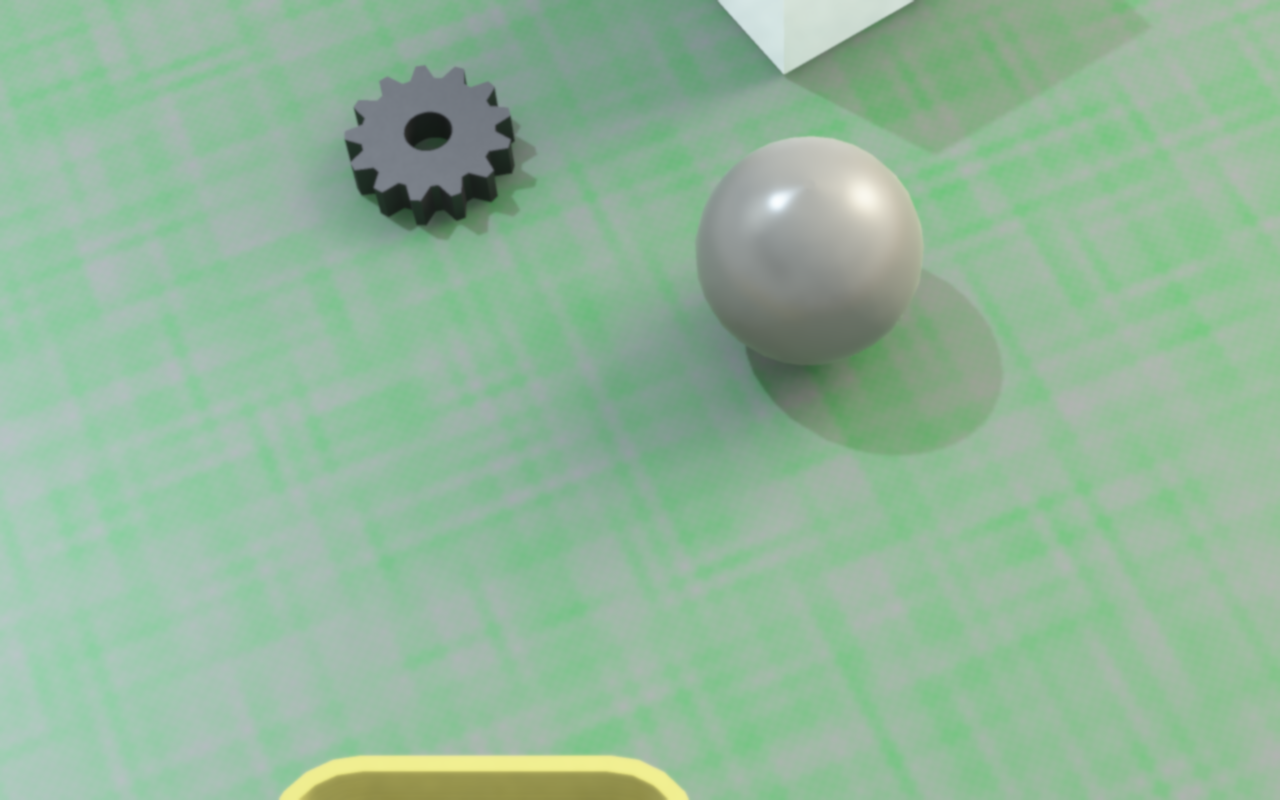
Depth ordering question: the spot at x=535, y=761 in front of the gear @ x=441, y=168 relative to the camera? yep
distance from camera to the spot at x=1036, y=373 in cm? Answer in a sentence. The spot at x=1036, y=373 lies at roughly 47.3 centimetres from the camera.
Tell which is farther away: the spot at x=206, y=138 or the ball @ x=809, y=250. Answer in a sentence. Out of the spot at x=206, y=138 and the ball @ x=809, y=250, the one further from the camera is the spot at x=206, y=138.
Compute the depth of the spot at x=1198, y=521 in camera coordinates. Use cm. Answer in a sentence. The distance from the camera to the spot at x=1198, y=521 is 45.5 centimetres.
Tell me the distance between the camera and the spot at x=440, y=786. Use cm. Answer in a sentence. The distance between the camera and the spot at x=440, y=786 comes out to 41.4 centimetres.
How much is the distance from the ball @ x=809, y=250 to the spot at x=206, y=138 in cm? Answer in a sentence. Going straight from the ball @ x=809, y=250 to the spot at x=206, y=138 covers 14.2 centimetres.
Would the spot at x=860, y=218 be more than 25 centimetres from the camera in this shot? yep
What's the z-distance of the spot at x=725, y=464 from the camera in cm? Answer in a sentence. Relative to the camera, the spot at x=725, y=464 sits at a depth of 46.6 centimetres.
